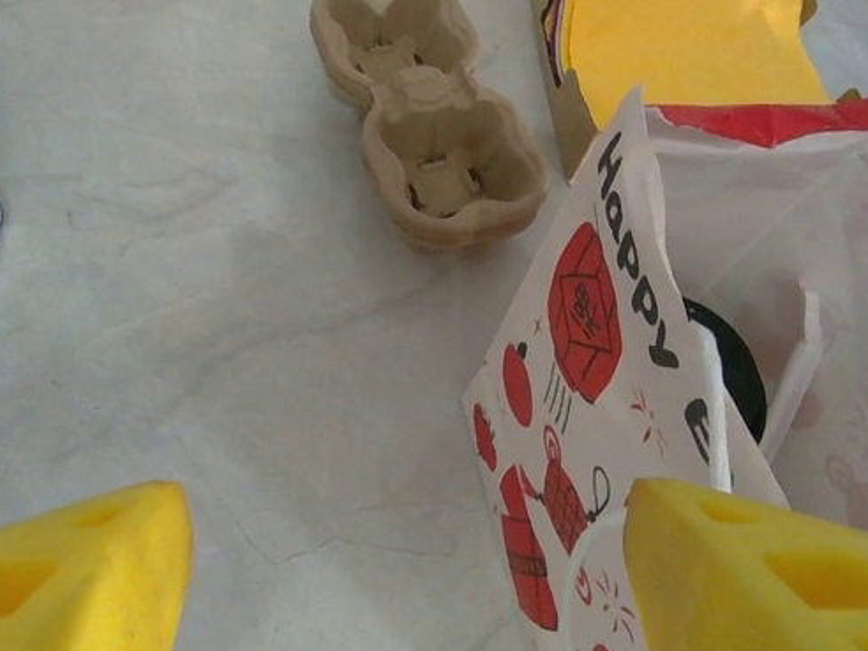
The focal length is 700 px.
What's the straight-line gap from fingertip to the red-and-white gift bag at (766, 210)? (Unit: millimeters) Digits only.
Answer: 238
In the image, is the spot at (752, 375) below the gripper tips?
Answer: no
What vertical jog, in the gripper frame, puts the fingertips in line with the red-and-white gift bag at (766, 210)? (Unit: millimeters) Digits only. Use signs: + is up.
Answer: -31
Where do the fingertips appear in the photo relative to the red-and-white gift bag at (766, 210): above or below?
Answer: below
